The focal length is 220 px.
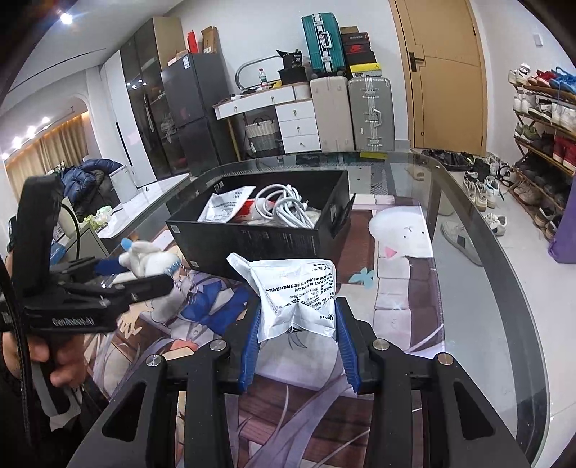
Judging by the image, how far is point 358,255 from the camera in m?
0.234

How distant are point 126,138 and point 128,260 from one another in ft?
11.675

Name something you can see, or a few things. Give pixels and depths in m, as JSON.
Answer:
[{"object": "white foil pouch", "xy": [296, 292], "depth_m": 0.116}]

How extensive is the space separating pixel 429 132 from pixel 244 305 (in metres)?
2.448

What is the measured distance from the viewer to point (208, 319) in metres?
0.197

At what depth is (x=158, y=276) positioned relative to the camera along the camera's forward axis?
14.9cm

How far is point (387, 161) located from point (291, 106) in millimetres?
1535

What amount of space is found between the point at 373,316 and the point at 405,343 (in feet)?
0.123

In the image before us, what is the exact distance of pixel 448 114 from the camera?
60.82 inches

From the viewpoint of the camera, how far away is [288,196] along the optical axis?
233mm

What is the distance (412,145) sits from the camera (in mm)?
1924

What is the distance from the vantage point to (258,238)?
177 millimetres

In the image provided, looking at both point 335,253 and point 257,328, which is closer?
point 257,328

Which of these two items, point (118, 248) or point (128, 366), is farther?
point (118, 248)

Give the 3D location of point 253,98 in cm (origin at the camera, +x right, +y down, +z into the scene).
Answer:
(-41.5, -137.5, 164.5)

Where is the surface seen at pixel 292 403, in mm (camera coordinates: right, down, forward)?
(-5, 107, 127)

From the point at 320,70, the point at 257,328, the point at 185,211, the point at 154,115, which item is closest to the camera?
the point at 257,328

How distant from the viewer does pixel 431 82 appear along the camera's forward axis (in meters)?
1.391
